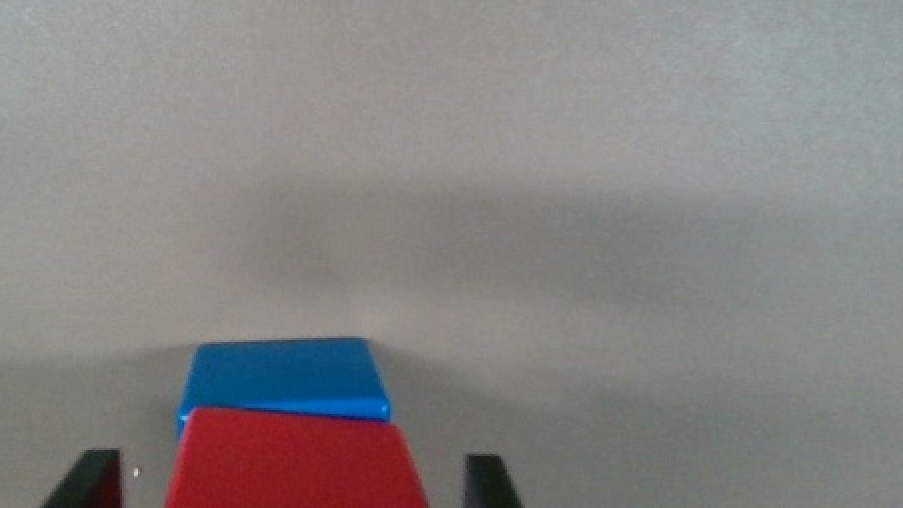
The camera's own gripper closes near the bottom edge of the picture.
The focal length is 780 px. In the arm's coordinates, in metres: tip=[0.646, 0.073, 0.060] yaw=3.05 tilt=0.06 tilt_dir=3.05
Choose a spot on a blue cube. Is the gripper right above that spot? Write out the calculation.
Blue cube: pixel (326, 375)
Going straight down, the gripper lands at: (299, 489)
Error right in the image ≈ 0.007 m
Error up in the image ≈ 0.012 m
Image right, in the arm's axes = (cos(yaw), sin(yaw)) = (cos(3.05), sin(3.05)) = (-0.996, 0.091)
Image up, in the arm's axes = (-sin(yaw), cos(yaw)) = (-0.091, -0.996)
Move = error right * image right + error up * image up = 0.007 * (-0.996, 0.091) + 0.012 * (-0.091, -0.996) = (-0.008, -0.011) m
Goal = tip + move = (0.646, 0.073) + (-0.008, -0.011) = (0.638, 0.062) m
Distance to move = sqrt((-0.008)^2 + (-0.011)^2) = 0.014 m
Lined up (within 0.02 m)? 0.014 < 0.02, so yes
